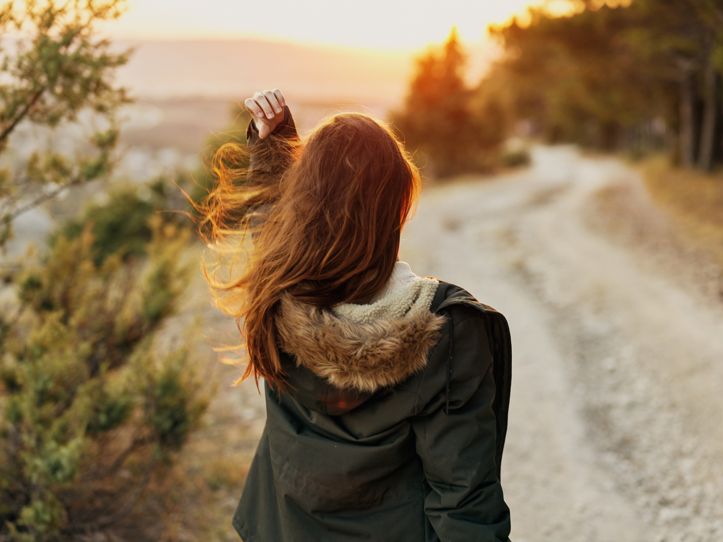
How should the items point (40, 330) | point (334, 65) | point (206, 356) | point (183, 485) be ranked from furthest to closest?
point (334, 65), point (206, 356), point (183, 485), point (40, 330)

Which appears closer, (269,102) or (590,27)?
(269,102)

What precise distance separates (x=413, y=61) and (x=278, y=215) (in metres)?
22.0

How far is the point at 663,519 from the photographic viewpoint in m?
3.68

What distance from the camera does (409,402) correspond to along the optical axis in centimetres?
136

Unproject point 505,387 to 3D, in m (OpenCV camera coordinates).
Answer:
(0.41, 0.33, 1.51)

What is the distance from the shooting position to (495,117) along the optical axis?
23715 millimetres

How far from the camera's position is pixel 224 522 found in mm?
3429

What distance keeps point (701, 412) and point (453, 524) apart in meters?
4.44

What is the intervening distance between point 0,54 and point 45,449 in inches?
74.8

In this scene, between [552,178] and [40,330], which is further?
[552,178]

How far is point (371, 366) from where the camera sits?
51.6 inches

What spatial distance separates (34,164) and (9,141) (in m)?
0.20

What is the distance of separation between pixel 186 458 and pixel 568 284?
21.1 ft

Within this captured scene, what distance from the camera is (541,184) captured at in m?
19.3

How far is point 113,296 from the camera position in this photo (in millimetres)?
3964

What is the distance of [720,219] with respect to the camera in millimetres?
10280

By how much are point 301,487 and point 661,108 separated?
959 inches

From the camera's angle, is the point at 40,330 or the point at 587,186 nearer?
the point at 40,330

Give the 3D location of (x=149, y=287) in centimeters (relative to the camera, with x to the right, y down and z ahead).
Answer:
(-145, 11, 367)

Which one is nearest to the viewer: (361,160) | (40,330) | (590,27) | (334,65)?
(361,160)

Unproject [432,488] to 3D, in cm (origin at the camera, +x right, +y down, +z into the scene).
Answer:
(19, 59, 146)

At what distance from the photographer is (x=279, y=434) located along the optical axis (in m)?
1.60
